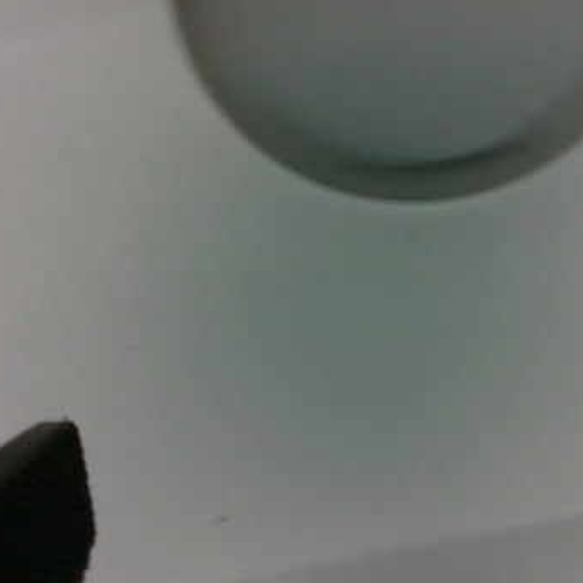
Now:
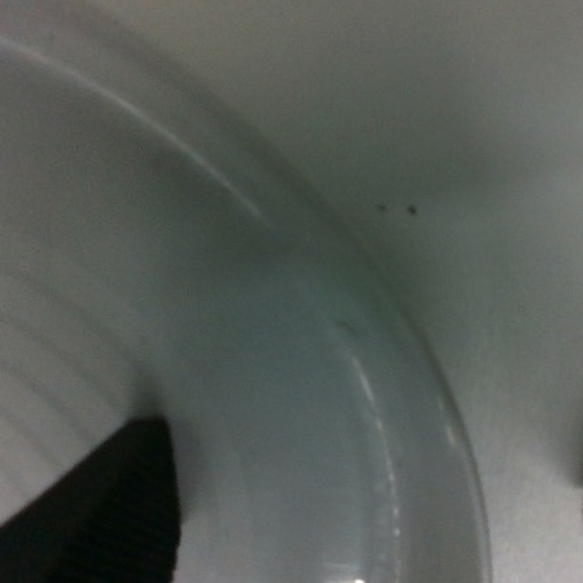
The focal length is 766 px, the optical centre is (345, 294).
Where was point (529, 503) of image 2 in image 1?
out of view
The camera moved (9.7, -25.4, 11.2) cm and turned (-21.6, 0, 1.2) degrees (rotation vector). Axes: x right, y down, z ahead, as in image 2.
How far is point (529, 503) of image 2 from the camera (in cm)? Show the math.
In image 1: out of view, so can't triangulate
Depth by eye ≈ 13.1 cm
